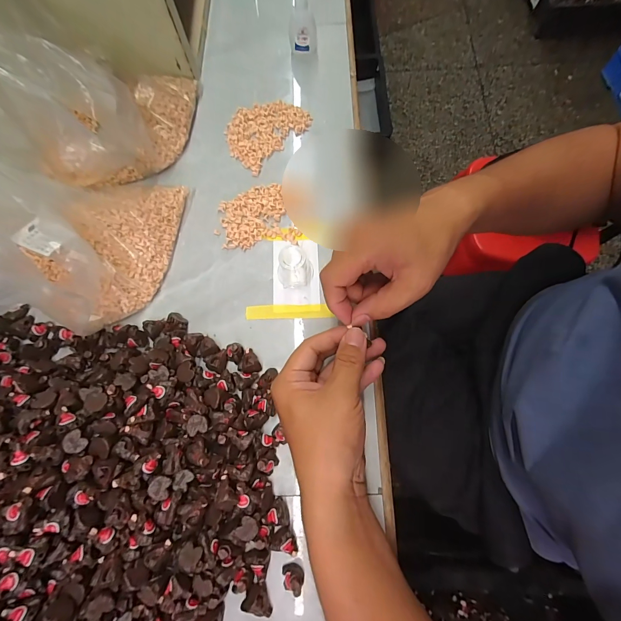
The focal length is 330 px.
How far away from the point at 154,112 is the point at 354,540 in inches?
19.08

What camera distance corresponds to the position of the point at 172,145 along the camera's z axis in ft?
1.308

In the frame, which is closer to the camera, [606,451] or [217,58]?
[606,451]

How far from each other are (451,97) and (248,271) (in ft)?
4.591

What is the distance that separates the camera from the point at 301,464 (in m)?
0.238

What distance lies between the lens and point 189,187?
39.0 centimetres

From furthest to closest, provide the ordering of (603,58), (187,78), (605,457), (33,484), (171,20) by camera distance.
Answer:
(603,58)
(187,78)
(171,20)
(33,484)
(605,457)

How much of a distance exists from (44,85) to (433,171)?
3.966ft

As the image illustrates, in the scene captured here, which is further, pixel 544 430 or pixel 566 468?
pixel 544 430

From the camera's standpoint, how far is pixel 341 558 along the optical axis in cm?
22.0

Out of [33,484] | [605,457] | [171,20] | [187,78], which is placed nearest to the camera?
[605,457]

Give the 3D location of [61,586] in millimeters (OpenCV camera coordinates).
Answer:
(-197, 218, 258)

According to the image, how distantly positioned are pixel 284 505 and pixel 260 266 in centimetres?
23.5

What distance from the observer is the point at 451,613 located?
448 millimetres

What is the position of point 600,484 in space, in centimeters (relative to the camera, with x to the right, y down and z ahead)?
(20.3, 12.2, 22.8)

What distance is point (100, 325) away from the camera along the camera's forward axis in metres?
0.324

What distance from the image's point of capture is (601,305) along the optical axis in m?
0.284

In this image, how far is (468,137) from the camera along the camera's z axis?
49.69 inches

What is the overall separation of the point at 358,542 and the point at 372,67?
1.491 metres

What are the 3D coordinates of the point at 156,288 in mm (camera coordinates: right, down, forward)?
(-167, -24, 354)

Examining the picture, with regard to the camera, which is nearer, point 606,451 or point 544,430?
point 606,451

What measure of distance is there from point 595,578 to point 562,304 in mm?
227

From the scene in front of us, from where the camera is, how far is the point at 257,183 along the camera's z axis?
39.6cm
